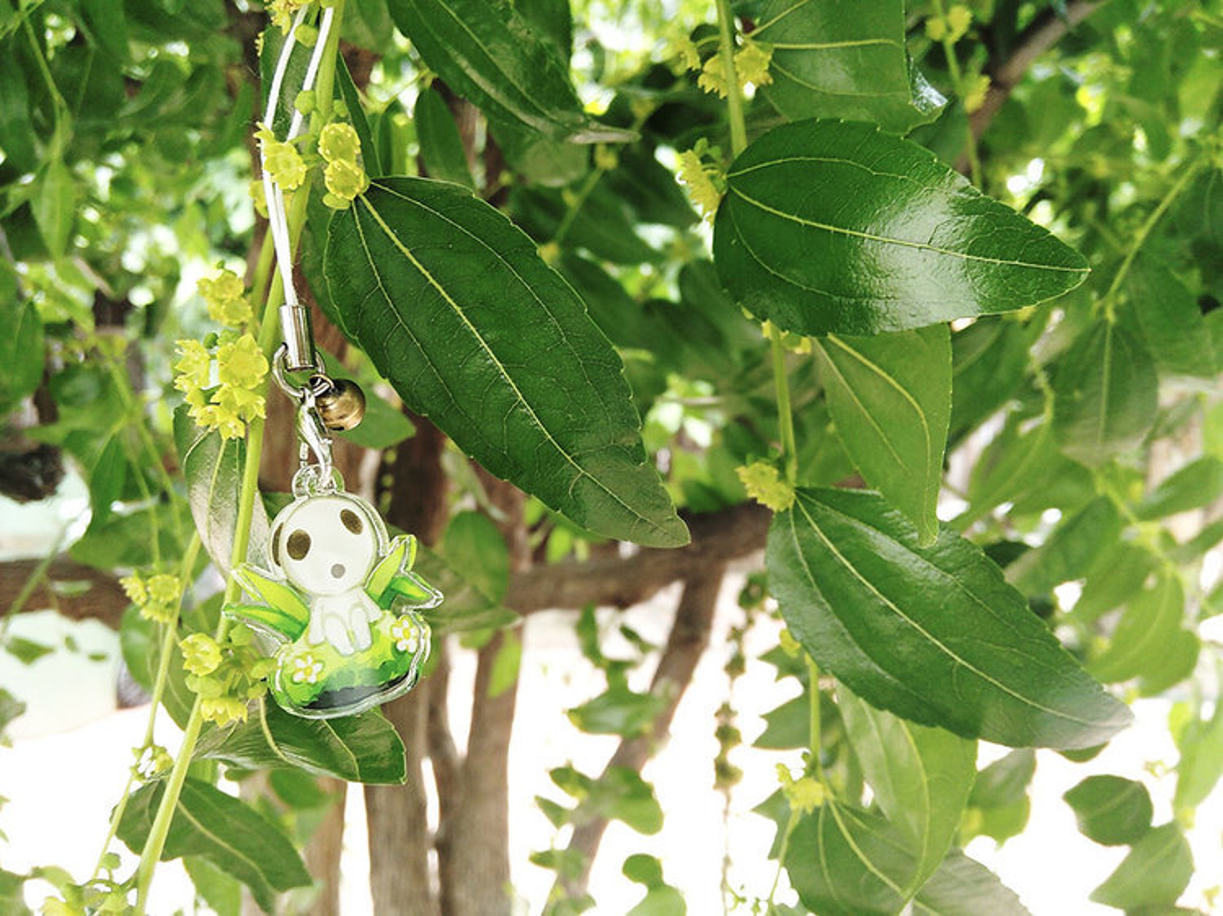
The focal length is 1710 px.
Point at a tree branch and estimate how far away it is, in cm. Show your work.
Pixel: (662, 685)
Endpoints: (571, 897), (718, 564)
Size in the image = √((718 - 571)² + (897 - 564)²) = 364 px
Physical size ≈ 16.9 cm
Distance = focal length · physical size / size in the image = 1710 · 16.9 / 364 = 79.4 cm
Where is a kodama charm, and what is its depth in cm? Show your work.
Pixel: (338, 607)
Endpoints: (320, 489), (354, 713)
Size in the image = √((354 - 320)² + (713 - 489)²) = 227 px
Physical size ≈ 4.0 cm
Distance = focal length · physical size / size in the image = 1710 · 4.0 / 227 = 30.1 cm
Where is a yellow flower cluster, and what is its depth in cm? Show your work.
Pixel: (230, 385)
Endpoints: (222, 334), (237, 437)
Size in the image = √((237 - 222)² + (437 - 334)²) = 104 px
Physical size ≈ 1.8 cm
Distance = focal length · physical size / size in the image = 1710 · 1.8 / 104 = 29.6 cm
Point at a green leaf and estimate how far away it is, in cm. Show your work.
Pixel: (874, 235)
Endpoints: (718, 209), (1086, 271)
Size in the image = √((1086 - 718)² + (271 - 209)²) = 373 px
Physical size ≈ 6.3 cm
Distance = focal length · physical size / size in the image = 1710 · 6.3 / 373 = 28.9 cm
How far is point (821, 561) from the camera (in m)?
0.357
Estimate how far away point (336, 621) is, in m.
0.305
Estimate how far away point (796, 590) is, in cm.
35.7
